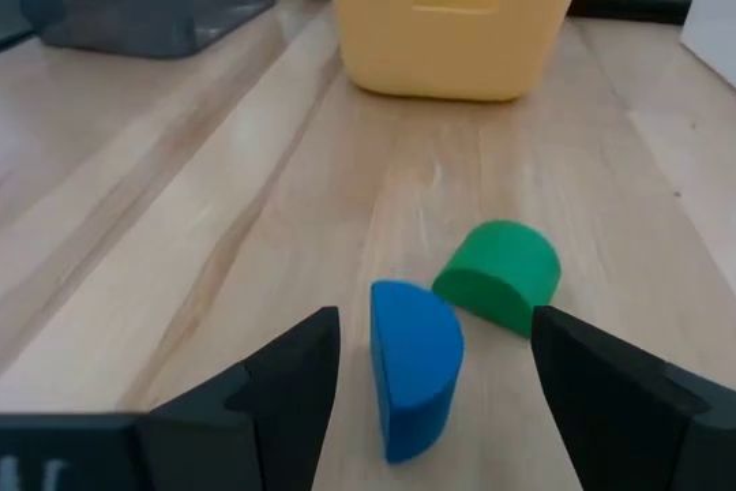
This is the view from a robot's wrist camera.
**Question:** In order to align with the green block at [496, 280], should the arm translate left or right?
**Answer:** Going by the photo, right.

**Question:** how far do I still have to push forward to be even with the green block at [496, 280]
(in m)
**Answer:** 0.030 m forward.

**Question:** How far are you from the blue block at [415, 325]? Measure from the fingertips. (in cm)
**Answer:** 0.5 cm.

